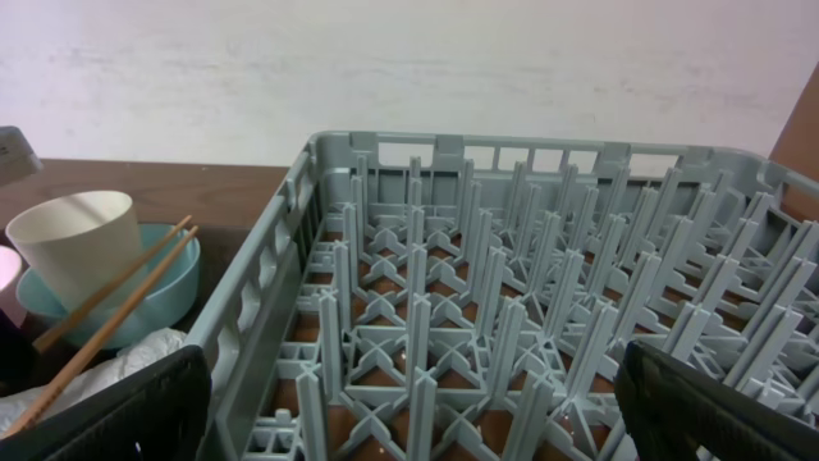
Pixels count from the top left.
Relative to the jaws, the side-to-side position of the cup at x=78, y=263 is 22 cm left.
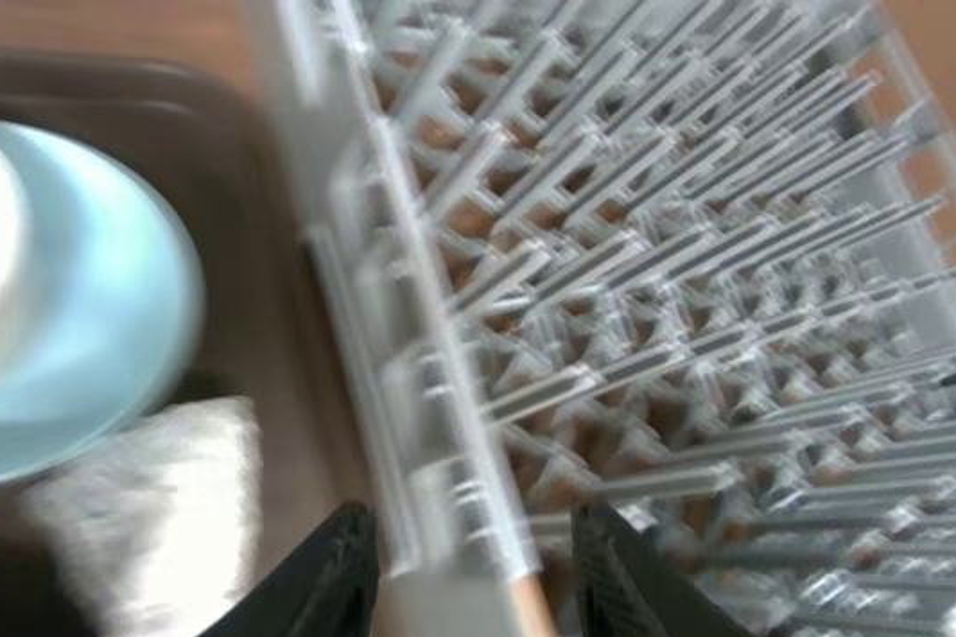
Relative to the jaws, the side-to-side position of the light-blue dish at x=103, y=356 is 13 cm left.
